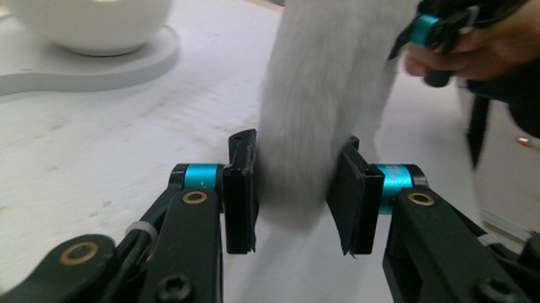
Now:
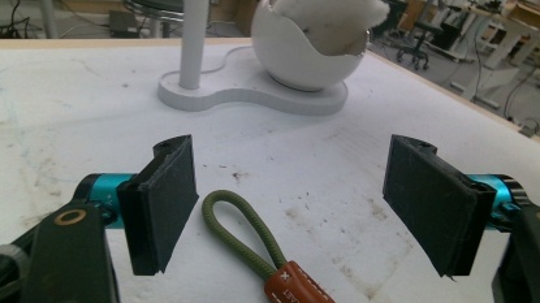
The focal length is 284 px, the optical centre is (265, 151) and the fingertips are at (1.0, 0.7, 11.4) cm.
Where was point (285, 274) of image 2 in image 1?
out of view
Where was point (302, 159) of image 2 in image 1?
[106, 152]
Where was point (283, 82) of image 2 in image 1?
[79, 51]
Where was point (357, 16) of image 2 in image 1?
out of view
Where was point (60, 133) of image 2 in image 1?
out of view
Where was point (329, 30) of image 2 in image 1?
out of view
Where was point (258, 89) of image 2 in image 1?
[33, 70]
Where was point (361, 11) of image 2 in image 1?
out of view
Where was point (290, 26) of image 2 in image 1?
out of view
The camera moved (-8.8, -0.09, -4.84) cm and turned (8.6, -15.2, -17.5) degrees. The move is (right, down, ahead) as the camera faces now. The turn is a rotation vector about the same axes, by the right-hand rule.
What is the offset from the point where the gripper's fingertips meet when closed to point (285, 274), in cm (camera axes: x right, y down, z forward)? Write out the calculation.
Match in image 1: out of view, so can't triangulate
Depth by eye ≈ 15.2 cm
Right of the camera = (x − centre x) × depth / focal length = (285 − 265) × 15.2 / 284 = 1.1 cm
Down from the camera = (y − centre y) × depth / focal length = (274 − 151) × 15.2 / 284 = 6.6 cm
From the fingertips = (right, down, depth) − fingertips = (1.1, 6.6, 15.2) − (1.0, 0.7, 11.4) = (0.1, 5.9, 3.8) cm
If I closed now, would that point be between the fingertips? no
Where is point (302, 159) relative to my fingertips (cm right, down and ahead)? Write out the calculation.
Match in image 1: (106, 152)
Lens distortion: small
Without the rotation = (106, 152) rotated by (-8.6, 15.2, 17.5) degrees = (193, 160)
Shift in x = 193 − 302 = -109 px
Pixels from centre = 193 − 265 = -72 px
Depth = (focal length × move right − pixels from centre × move ahead) / shift = (284 × (-8.8) − (-72) × (-4.84)) / (-109) = (-2499.2 − 348.48) / (-109) = -2847.68 / (-109) = 26.1 cm
Right of the camera = (x − centre x) × depth / focal length = (302 − 265) × 26.1 / 284 = 3.4 cm
Down from the camera = (y − centre y) × depth / focal length = (159 − 151) × 26.1 / 284 = 0.7 cm
From the fingertips = (right, down, depth) − fingertips = (3.4, 0.7, 26.1) − (1.0, 0.7, 11.4) = (2.4, 0.0, 14.7) cm
If I closed now, would that point be between the fingertips? no
